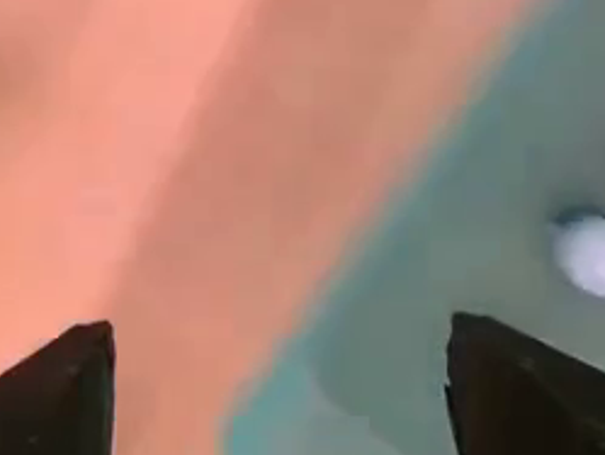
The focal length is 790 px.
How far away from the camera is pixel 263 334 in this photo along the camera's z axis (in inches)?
10.30

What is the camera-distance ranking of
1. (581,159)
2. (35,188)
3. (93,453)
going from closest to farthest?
(93,453)
(581,159)
(35,188)

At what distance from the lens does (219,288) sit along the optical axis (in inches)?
10.27

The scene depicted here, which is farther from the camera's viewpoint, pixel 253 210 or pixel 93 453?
pixel 253 210

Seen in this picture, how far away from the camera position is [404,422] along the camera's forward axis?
0.26 meters

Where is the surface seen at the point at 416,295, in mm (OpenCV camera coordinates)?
(34, 21, 252)

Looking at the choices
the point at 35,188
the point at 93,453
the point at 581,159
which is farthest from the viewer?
the point at 35,188

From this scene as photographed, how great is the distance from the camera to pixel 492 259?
246 mm

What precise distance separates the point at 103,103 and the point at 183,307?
0.07 m

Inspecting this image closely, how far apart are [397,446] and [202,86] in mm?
131

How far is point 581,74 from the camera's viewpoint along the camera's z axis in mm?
231

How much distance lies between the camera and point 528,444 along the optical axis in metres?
0.09

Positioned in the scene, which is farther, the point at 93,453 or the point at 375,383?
the point at 375,383

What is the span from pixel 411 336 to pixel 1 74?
6.35 inches

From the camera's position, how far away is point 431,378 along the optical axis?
0.841 feet

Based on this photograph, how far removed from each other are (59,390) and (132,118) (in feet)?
0.61

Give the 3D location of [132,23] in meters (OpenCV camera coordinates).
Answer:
(-0.055, -0.066, 0.247)

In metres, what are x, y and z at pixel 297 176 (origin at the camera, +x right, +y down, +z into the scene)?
(-0.002, -0.016, 0.249)

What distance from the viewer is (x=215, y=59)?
0.806 ft

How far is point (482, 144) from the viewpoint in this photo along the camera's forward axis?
0.24m

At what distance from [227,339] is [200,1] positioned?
11.0cm

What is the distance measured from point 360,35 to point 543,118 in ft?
0.19

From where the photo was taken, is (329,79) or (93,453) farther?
(329,79)
